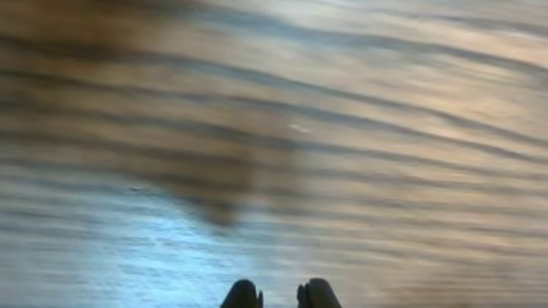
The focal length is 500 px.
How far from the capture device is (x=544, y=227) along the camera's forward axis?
0.130m

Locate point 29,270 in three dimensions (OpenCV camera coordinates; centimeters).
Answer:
(-5.0, 2.4, 10.2)

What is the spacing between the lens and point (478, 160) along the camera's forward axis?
0.114 metres

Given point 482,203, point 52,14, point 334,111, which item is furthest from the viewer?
point 482,203

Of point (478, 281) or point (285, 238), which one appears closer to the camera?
point (285, 238)

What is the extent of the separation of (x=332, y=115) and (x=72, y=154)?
5.0 cm

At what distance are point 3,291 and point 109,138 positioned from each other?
1.65 inches

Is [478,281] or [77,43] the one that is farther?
[478,281]

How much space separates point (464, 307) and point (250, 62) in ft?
0.311

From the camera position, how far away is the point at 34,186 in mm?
93

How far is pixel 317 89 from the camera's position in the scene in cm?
9.6

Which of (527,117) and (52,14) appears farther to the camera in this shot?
(527,117)

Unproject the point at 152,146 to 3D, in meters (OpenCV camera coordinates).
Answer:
(-0.023, -0.002, 0.095)

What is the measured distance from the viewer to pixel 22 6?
7.8 centimetres

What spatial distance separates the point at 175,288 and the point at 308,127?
0.048 meters

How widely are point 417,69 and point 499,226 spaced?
0.053 metres

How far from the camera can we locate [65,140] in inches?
3.55

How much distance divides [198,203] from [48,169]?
0.096ft

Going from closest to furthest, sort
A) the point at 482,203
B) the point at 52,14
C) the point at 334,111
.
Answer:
the point at 52,14 → the point at 334,111 → the point at 482,203

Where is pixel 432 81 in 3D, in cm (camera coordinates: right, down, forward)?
(3.2, -1.5, 10.1)

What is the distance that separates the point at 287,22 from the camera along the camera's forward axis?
88mm

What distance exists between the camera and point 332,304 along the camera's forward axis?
83 millimetres

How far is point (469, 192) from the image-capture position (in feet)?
0.387
